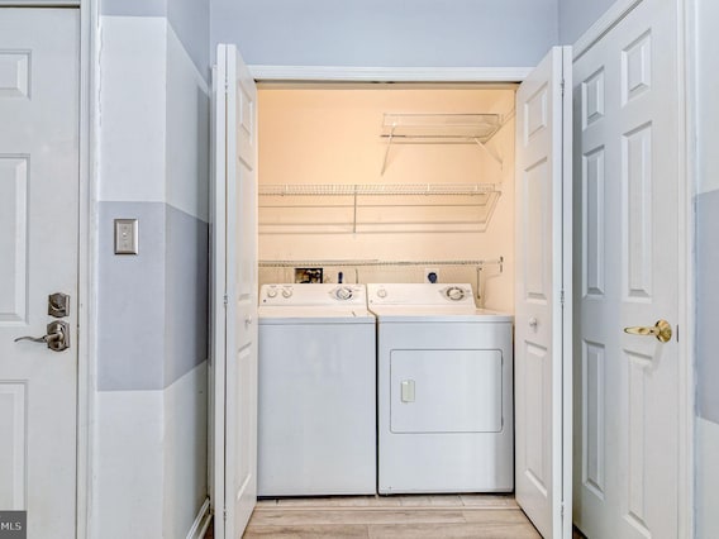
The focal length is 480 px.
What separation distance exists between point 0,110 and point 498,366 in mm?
2211

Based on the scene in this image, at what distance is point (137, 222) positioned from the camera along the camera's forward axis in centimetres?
146

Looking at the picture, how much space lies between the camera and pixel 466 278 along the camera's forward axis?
3177 millimetres

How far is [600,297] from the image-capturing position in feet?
6.02

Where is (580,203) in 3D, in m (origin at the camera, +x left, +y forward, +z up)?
(-0.90, 1.96, 0.27)

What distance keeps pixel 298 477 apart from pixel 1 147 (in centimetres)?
179

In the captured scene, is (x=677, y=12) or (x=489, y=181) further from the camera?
(x=489, y=181)

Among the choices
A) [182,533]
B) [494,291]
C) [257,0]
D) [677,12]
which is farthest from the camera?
[494,291]

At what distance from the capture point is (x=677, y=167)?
1.43m

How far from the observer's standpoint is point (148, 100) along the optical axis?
4.84 feet

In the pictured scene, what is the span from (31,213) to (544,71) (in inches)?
75.5

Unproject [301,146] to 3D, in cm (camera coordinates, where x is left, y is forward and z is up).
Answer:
(38, 315, 82)

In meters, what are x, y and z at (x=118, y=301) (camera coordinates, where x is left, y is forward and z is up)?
(0.76, 1.47, -0.10)

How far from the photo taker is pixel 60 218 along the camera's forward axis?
4.83ft

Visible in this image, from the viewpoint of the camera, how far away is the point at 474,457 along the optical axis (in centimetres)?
231

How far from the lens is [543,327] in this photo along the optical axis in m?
1.91

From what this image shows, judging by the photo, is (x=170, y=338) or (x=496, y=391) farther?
(x=496, y=391)

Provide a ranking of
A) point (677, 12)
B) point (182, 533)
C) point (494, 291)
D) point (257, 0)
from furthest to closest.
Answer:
point (494, 291) → point (257, 0) → point (182, 533) → point (677, 12)

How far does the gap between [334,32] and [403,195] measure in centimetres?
124

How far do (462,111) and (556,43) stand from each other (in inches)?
36.5

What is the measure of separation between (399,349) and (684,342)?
3.89ft

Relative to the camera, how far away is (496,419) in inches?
91.2
